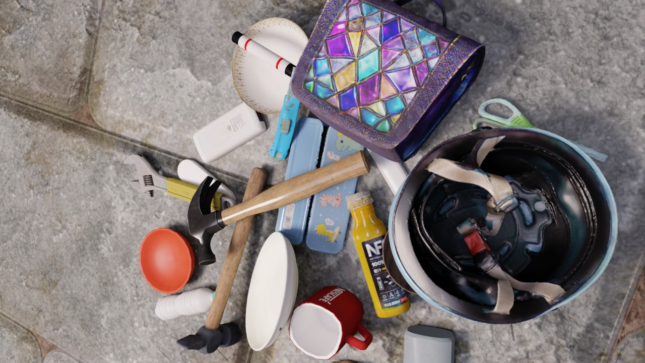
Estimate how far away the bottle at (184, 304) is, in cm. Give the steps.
Edges: (154, 310), (213, 298)
True size ~ 11.0 cm
Size in pixels = sqrt((213 - 154)**2 + (310 - 298)**2) = 60 px
Focal length ~ 460 px
Depth = focal length * true size / size in pixels = 460 * 11.0 / 60 = 84.3 cm
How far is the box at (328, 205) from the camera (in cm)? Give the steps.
Edges: (319, 120), (292, 243)
True size ~ 20.1 cm
Size in pixels = sqrt((319 - 292)**2 + (243 - 120)**2) = 126 px
Depth = focal length * true size / size in pixels = 460 * 20.1 / 126 = 73.4 cm
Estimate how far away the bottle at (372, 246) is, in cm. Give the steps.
Edges: (357, 192), (395, 315)
True size ~ 19.4 cm
Size in pixels = sqrt((395 - 357)**2 + (315 - 192)**2) = 129 px
Depth = focal length * true size / size in pixels = 460 * 19.4 / 129 = 69.2 cm
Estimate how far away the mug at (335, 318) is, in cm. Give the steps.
Edges: (289, 334), (371, 334)
True size ~ 12.5 cm
Size in pixels = 371 - 289 = 82 px
Depth = focal length * true size / size in pixels = 460 * 12.5 / 82 = 70.1 cm
